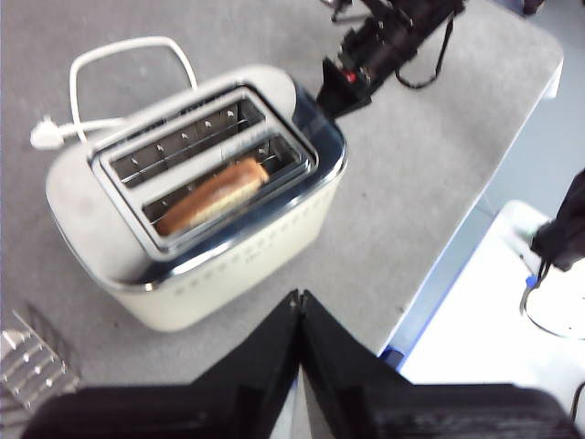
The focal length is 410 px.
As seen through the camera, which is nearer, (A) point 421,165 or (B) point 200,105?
(B) point 200,105

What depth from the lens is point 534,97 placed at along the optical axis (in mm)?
687

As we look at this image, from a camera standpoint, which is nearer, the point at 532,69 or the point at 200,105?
the point at 200,105

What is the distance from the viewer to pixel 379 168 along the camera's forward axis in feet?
1.945

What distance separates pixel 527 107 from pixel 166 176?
23.58 inches

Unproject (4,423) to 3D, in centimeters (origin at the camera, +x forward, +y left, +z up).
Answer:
(41.5, 29.8, -20.6)

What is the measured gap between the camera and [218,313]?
0.482 m

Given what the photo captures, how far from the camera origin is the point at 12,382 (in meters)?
0.430

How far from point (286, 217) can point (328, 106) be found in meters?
0.249

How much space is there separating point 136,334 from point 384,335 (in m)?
0.284

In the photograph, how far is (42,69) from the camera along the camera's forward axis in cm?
60.5

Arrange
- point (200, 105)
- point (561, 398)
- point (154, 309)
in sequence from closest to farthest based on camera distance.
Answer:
point (154, 309) → point (200, 105) → point (561, 398)

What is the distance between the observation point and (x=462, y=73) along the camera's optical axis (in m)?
0.691

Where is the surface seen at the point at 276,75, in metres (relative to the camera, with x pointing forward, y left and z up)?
(0.413, 0.023, 0.144)

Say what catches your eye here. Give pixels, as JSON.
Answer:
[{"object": "white power cord", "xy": [121, 46]}]

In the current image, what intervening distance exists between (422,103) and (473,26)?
0.717 ft

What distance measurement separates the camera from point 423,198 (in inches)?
22.81

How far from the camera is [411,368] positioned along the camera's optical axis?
493mm
